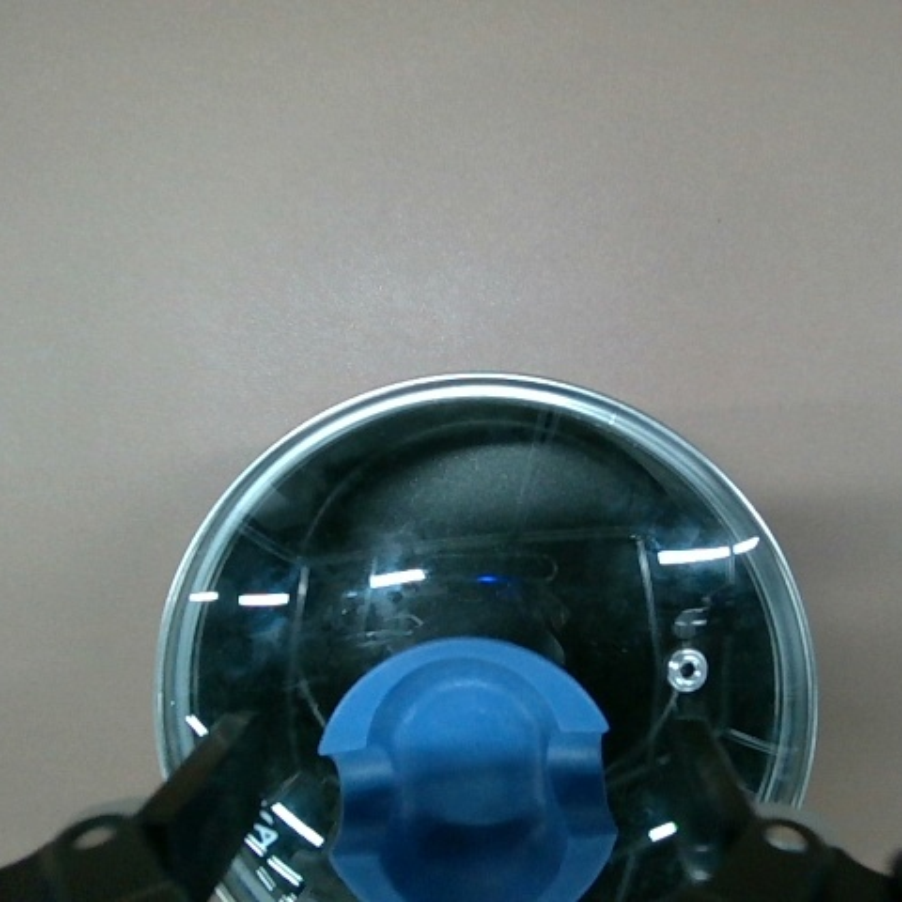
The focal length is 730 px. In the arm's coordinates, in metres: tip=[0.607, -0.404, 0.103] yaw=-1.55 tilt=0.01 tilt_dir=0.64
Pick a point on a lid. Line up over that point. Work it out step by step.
Lid: pixel (487, 621)
Where the gripper would land: (467, 734)
Error right in the picture: about 0.003 m
Error up in the picture: about 0.013 m
Picture right, in the arm's axes = (cos(yaw), sin(yaw)) = (cos(-1.55), sin(-1.55)) = (0.021, -1.000)
Picture up, in the arm's axes = (-sin(yaw), cos(yaw)) = (1.000, 0.021)
Move = error right * picture right + error up * picture up = 0.003 * (0.021, -1.000) + 0.013 * (1.000, 0.021) = (0.013, -0.003) m
Target = tip + move = (0.607, -0.404) + (0.013, -0.003) = (0.620, -0.407) m
Distance to move = sqrt(0.013^2 + (-0.003)^2) = 0.013 m
Lined up before moving (within 0.02 m)? 0.013 < 0.02, so yes
